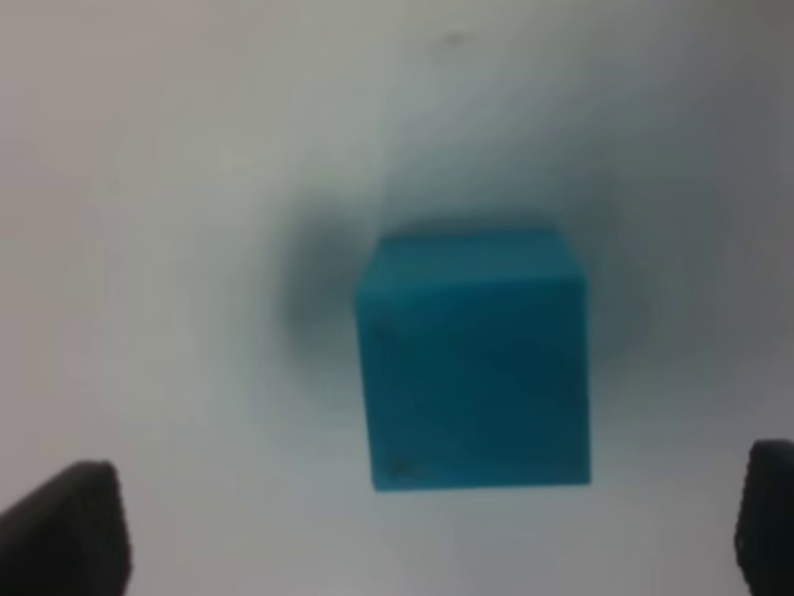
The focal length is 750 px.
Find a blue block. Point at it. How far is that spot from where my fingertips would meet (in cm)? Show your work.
Where the fingertips would meet: at (415, 487), depth ≈ 12.0 cm
Blue block: at (473, 319), depth ≈ 12.6 cm
Forward = object depth − fingertip depth = 12.6 − 12.0 = 0.6 cm
Right of the fingertips ≈ 1.0 cm
Down from the fingertips ≈ -2.6 cm
Total distance = √(forward² + right² + down²) = √(0.6² + 1.0² + (-2.6)²) = 2.8 cm
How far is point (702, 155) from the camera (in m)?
0.146
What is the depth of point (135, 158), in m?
0.153
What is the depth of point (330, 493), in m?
0.168
